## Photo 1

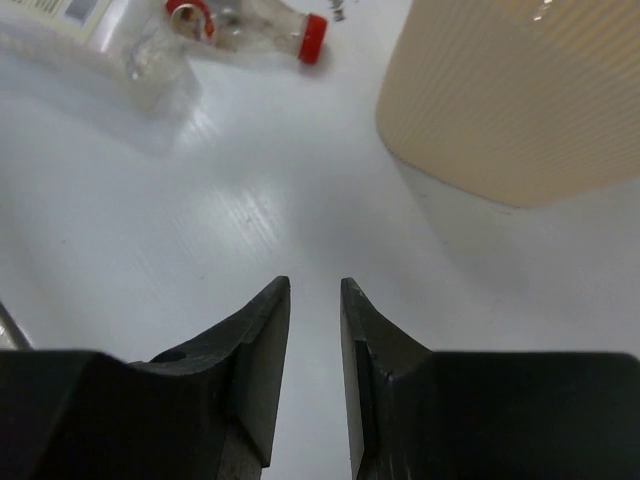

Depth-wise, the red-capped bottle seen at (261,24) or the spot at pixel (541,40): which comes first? the spot at pixel (541,40)
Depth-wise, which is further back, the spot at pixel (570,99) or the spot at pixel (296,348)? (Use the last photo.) the spot at pixel (296,348)
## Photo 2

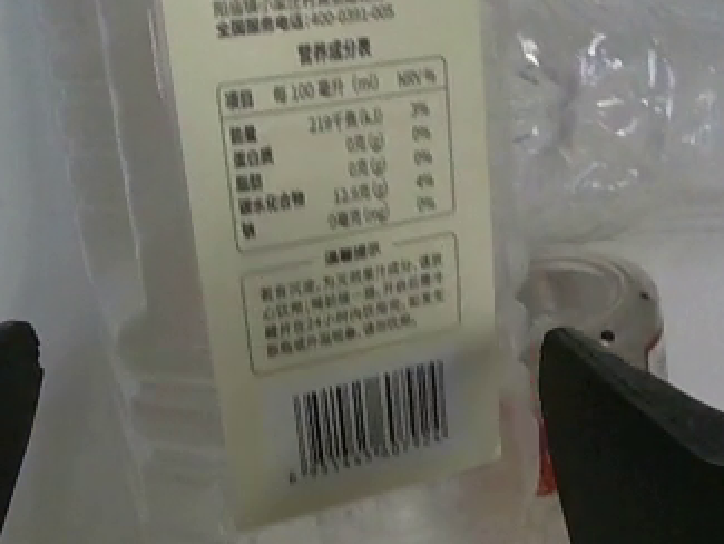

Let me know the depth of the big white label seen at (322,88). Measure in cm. about 13.3 centimetres
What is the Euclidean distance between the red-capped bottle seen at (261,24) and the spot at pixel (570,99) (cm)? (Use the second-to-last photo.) about 27.8 centimetres
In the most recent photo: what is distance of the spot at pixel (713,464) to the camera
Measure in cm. about 8.9 centimetres
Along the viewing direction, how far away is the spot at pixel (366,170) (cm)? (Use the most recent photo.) about 13.9 centimetres
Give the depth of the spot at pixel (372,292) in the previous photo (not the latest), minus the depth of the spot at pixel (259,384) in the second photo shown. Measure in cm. 20.0 centimetres
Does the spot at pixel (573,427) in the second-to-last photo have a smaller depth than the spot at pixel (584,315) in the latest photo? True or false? true
